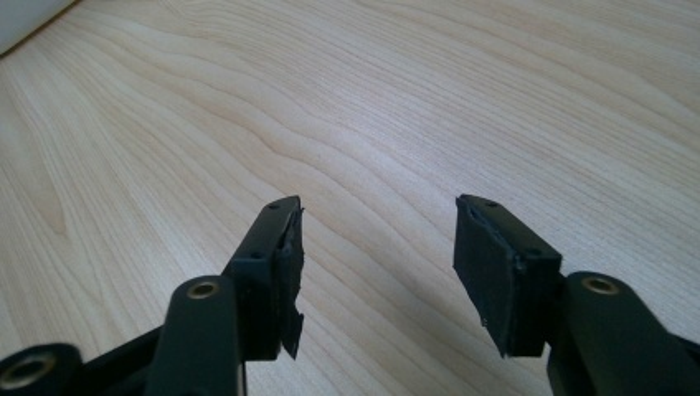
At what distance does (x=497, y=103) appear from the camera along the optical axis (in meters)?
0.167

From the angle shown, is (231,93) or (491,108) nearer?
(491,108)

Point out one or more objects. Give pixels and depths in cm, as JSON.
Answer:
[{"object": "bin", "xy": [20, 20], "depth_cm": 27.9}]

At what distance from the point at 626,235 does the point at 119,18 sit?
34.5cm

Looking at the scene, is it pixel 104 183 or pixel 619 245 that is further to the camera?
pixel 104 183

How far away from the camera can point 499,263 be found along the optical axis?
76 millimetres

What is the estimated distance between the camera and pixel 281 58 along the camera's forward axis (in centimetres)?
21.2

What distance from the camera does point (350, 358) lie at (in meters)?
0.132

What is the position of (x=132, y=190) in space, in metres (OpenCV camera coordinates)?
(-0.116, -0.004, 0.192)

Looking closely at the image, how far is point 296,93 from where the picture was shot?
0.646 ft

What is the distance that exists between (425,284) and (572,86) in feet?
0.372

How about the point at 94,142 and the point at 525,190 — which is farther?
the point at 94,142

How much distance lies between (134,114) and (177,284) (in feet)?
0.394

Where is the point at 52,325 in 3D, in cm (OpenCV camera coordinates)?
(-13.8, 6.0, 16.6)

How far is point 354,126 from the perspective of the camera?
179mm

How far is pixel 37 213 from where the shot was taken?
0.200 meters

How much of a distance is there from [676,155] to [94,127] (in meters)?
0.299

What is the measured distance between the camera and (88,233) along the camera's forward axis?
0.608 feet
